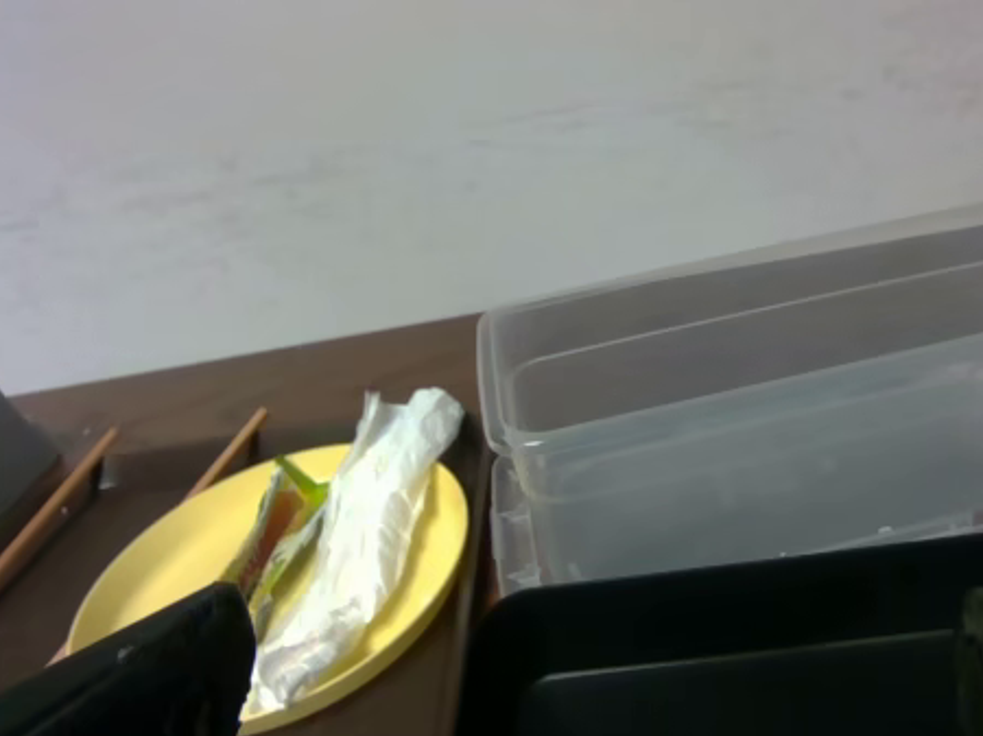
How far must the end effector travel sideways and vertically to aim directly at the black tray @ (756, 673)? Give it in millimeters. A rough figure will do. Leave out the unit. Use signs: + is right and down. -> 61, 136
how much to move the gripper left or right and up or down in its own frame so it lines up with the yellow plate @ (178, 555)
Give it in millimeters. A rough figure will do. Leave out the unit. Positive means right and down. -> -218, 160
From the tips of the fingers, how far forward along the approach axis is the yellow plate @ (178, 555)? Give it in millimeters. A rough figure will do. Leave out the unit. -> 225
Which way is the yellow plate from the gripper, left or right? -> left
